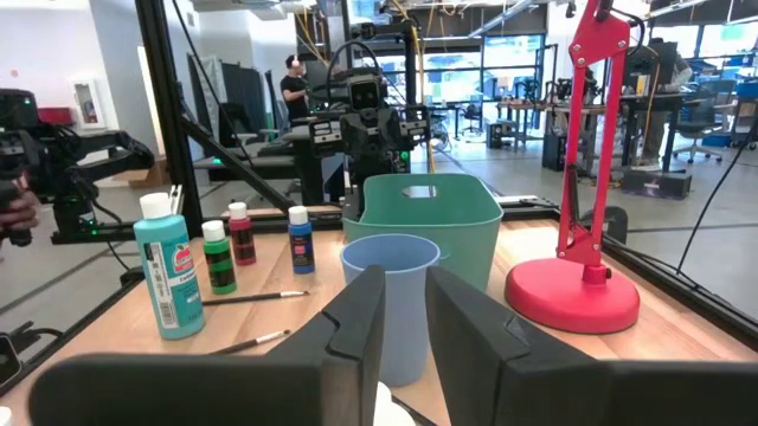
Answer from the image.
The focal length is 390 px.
[request] Which one, the blue cup or the blue paint bottle @ [161, 228], is not the rightmost of the two?
[reply] The blue paint bottle
[request] Which is nearer the right edge of the frame, the white cap @ [154, 202] or the blue cup?
[reply] The blue cup
[request] Suppose you trimmed away the right half of the picture. Would most of the blue paint bottle @ [161, 228] remain?
[reply] Yes
[request] If one sentence says the white cap @ [154, 202] is not left of centre and another says the white cap @ [154, 202] is not right of centre, which sentence is correct, the second or the first?
[reply] The second
